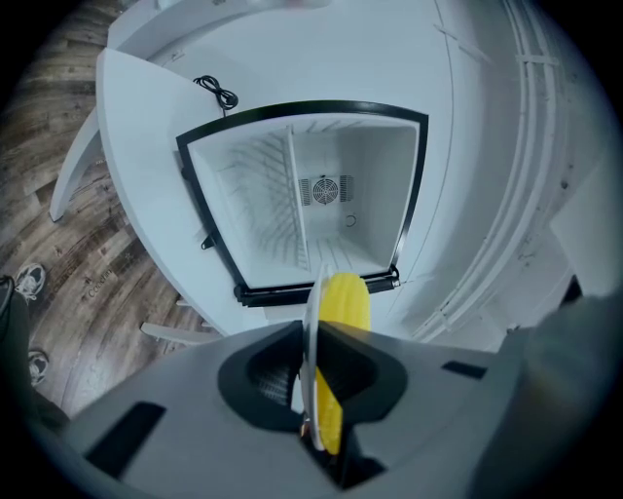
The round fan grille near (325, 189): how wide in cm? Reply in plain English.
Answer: The round fan grille near (325, 189): about 8.0 cm.
